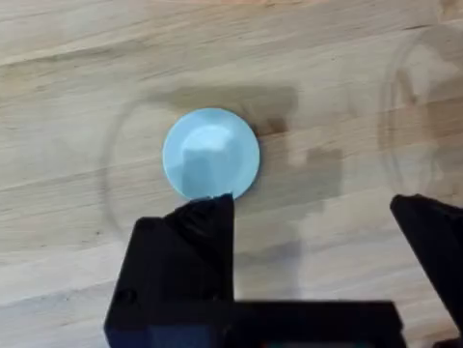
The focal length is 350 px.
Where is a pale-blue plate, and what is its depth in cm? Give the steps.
Location: (212, 154)
Endpoints: (162, 154), (259, 154)
Size in pixels = 259 - 162 = 97 px
True size ≈ 11.6 cm
Depth = focal length · true size / size in pixels = 350 · 11.6 / 97 = 41.9 cm
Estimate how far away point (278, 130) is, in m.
0.43
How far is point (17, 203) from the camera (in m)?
0.42
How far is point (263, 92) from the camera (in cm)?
42.0
